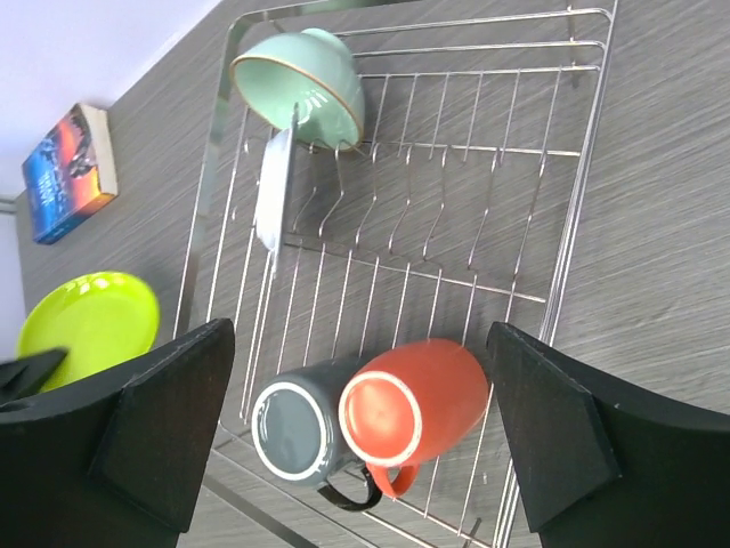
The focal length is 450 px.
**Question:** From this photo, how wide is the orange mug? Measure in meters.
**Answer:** around 0.078 m

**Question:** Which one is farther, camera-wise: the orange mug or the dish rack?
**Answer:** the dish rack

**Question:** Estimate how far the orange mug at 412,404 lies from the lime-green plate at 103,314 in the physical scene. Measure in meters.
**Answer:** around 0.423 m

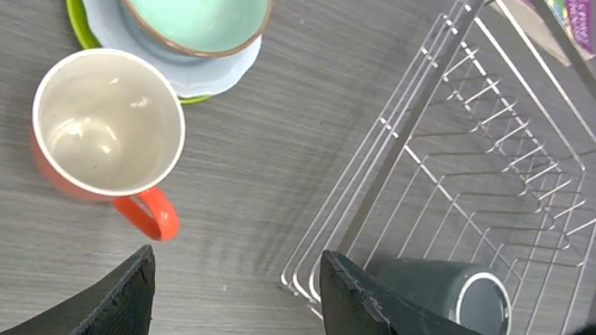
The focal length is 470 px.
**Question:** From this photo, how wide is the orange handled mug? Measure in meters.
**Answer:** around 0.080 m

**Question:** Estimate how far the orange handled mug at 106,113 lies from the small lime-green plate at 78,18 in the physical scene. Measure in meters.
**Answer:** around 0.070 m

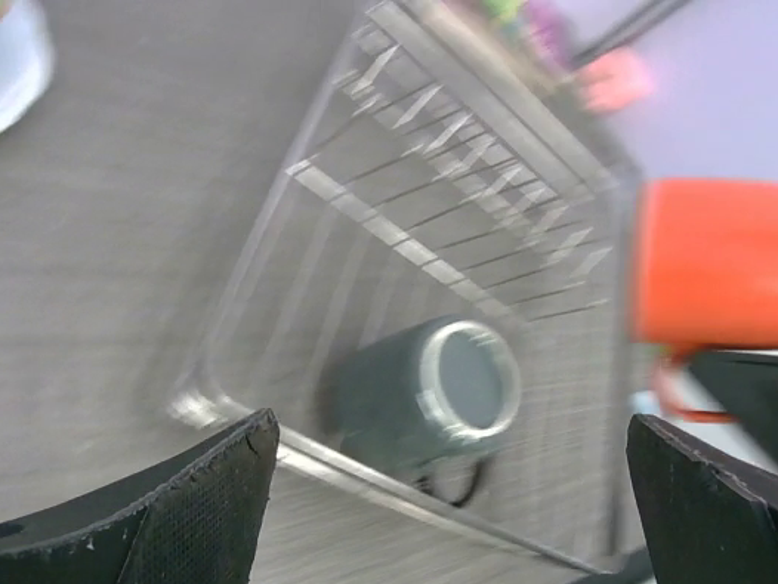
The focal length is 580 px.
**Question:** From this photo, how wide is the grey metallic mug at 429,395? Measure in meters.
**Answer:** around 0.078 m

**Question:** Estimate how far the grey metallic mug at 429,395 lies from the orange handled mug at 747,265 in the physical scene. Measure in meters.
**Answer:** around 0.169 m

